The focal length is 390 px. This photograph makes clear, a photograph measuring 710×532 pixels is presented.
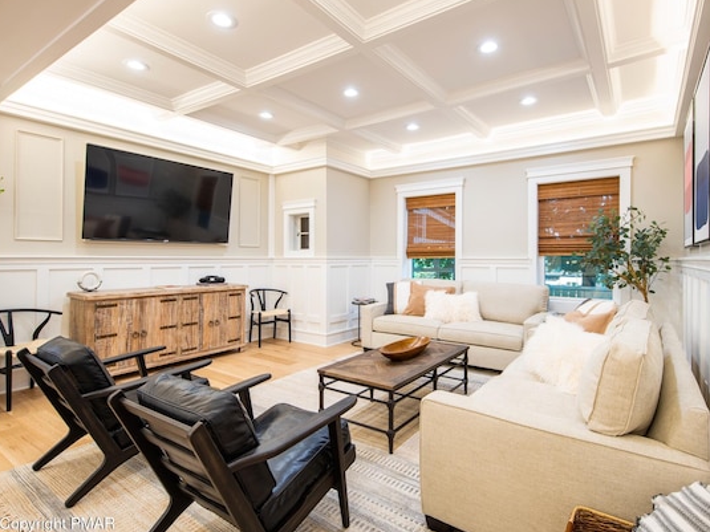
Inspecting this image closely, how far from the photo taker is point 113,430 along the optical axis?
6.90 ft

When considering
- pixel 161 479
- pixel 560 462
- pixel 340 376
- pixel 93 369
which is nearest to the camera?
pixel 560 462

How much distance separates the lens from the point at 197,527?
5.91 ft

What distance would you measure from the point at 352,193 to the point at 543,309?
3111 mm

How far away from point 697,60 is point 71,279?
5468 mm

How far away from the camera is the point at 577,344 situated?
7.31 feet

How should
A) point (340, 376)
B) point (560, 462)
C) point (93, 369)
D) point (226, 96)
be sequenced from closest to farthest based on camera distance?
point (560, 462)
point (93, 369)
point (340, 376)
point (226, 96)

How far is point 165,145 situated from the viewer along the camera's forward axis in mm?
4694

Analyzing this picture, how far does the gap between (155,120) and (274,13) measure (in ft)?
8.57

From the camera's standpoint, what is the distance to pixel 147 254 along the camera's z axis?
4646 millimetres

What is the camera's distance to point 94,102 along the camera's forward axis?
13.7ft

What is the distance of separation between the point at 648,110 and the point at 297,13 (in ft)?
12.1

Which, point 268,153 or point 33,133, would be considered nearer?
point 33,133

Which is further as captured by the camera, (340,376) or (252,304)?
(252,304)

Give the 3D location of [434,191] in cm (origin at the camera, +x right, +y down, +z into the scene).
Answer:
(116, -107, 554)

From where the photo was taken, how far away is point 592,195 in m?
4.38

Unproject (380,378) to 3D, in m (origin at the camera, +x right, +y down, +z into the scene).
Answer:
(0.17, 0.73, 2.49)

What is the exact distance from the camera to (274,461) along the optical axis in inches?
65.8

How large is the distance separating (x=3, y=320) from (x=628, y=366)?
15.3 feet

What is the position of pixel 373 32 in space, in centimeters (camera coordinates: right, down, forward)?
(14, -164, 271)

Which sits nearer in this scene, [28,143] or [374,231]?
[28,143]

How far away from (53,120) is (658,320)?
253 inches

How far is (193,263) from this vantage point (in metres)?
5.06
